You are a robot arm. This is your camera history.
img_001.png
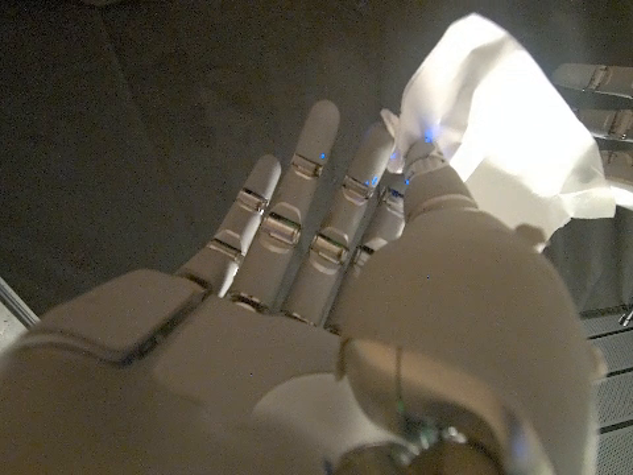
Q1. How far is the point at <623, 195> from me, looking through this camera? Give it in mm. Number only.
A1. 155

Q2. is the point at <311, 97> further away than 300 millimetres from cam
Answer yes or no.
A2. yes

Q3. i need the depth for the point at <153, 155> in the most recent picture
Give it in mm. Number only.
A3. 490

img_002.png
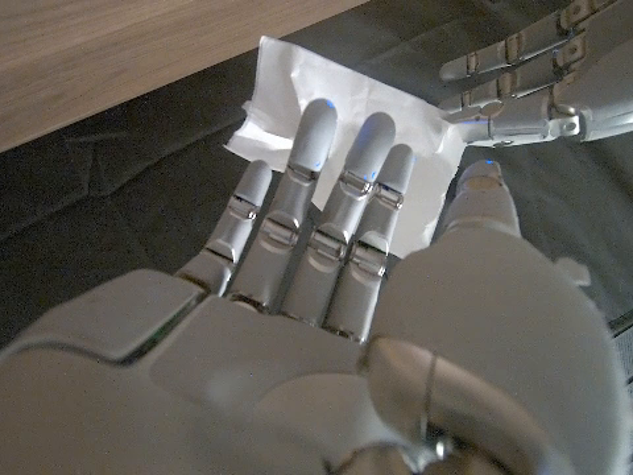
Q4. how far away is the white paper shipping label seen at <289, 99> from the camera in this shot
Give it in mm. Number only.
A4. 190

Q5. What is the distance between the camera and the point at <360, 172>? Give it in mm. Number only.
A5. 119

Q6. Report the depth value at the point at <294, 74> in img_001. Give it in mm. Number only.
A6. 464

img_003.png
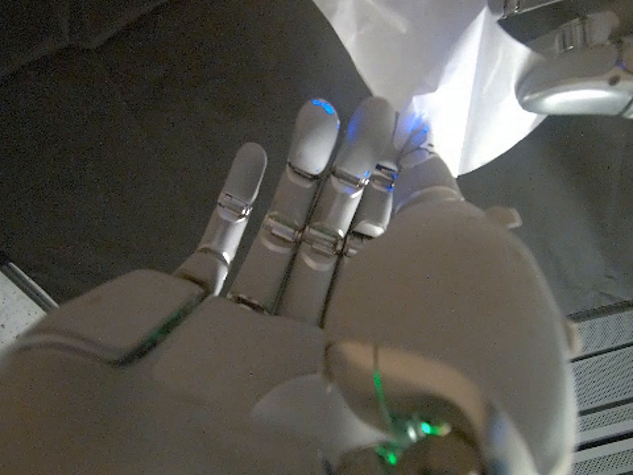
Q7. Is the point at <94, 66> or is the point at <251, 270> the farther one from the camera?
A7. point at <94, 66>

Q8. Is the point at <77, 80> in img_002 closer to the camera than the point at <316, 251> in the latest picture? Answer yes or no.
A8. no

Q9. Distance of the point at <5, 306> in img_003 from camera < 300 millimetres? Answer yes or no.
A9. no

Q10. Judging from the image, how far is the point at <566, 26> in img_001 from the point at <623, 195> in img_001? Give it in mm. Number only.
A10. 545

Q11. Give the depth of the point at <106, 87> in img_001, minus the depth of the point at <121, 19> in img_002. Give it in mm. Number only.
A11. 134

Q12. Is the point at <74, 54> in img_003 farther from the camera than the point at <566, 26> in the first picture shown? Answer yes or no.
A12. no

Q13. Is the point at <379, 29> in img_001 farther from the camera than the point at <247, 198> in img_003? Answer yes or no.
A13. yes

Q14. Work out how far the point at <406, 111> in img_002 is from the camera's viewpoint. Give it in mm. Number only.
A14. 196

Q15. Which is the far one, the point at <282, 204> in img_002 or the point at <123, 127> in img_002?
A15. point at <123, 127> in img_002

